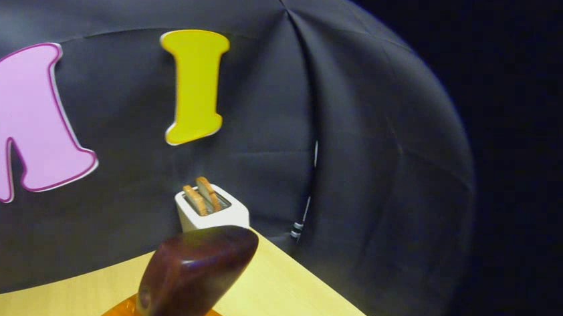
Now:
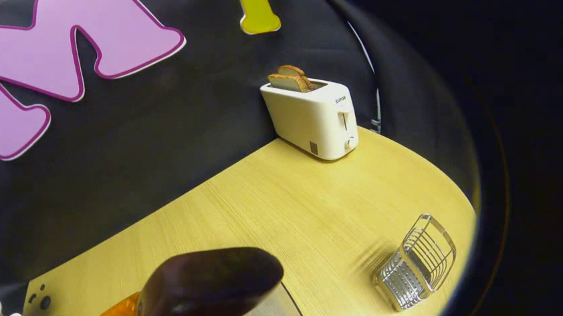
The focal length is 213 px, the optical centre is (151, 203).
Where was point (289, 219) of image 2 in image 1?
hidden
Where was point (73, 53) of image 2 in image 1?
[7, 163]
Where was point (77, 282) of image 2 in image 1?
[0, 313]
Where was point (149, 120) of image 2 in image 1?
[61, 219]
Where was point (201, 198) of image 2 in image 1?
[100, 278]
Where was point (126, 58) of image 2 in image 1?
[46, 176]
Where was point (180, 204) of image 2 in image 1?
[84, 278]
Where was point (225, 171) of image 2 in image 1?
[128, 258]
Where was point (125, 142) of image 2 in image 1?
[41, 231]
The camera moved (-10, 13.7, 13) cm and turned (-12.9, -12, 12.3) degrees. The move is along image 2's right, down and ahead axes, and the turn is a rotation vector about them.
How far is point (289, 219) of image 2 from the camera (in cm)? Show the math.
Same point in image 1: hidden, so can't triangulate
Depth ~ 32.4 cm
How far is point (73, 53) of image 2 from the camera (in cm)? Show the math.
Same point in image 1: (7, 163)
Lens distortion: too large to triangulate
Depth ~ 21.7 cm
